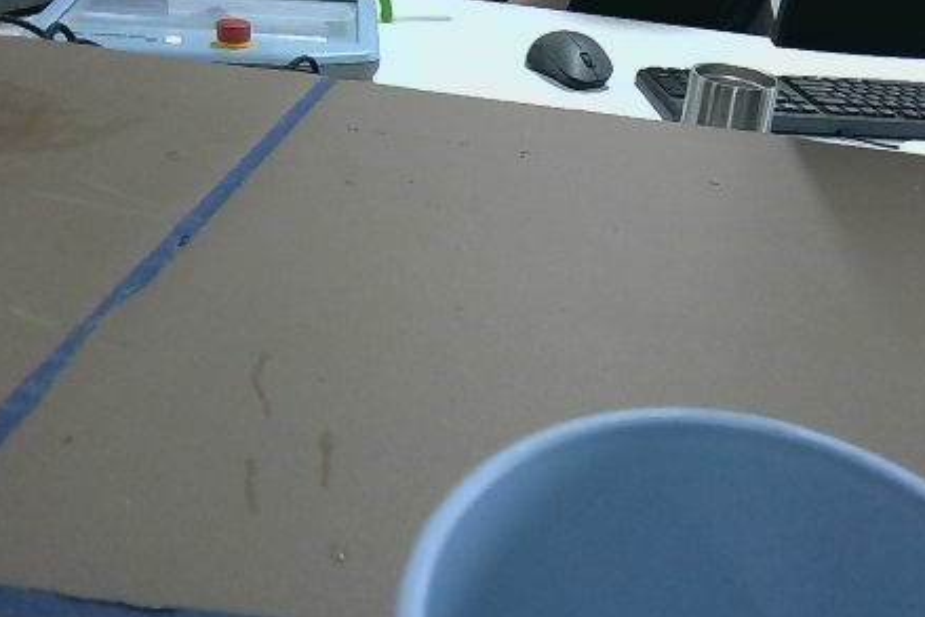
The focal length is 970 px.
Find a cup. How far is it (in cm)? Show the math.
Position in the image: (725, 93)
Endpoints: (688, 91), (774, 101)
Span in pixels = sqrt((774 - 688)**2 + (101 - 91)**2) = 87 px
True span ~ 5.4 cm
Depth = focal length * true span / span in pixels = 970 * 5.4 / 87 = 60.2 cm
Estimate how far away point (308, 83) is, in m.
0.57
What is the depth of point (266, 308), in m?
0.35
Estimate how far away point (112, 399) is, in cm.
29.4
